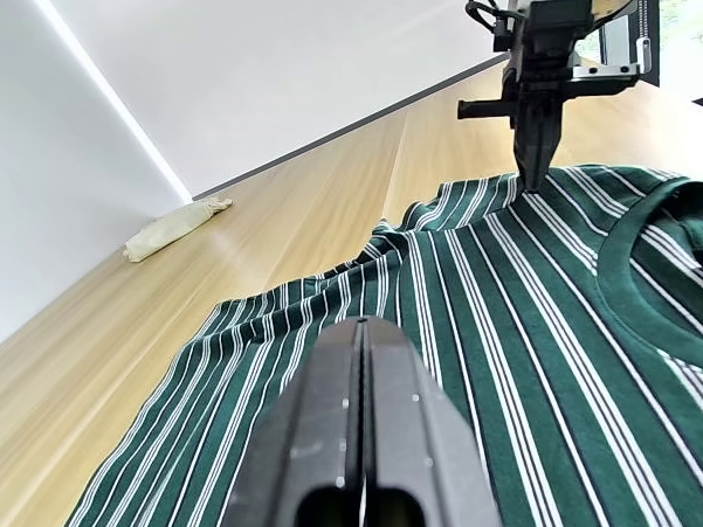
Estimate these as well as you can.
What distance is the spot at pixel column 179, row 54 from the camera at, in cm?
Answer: 82.2
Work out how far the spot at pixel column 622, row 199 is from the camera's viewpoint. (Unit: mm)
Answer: 246
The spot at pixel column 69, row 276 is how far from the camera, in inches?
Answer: 29.1
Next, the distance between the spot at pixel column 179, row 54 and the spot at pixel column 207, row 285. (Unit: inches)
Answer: 25.6
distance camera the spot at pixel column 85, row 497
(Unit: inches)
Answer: 9.3
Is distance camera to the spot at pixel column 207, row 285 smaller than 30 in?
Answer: Yes.
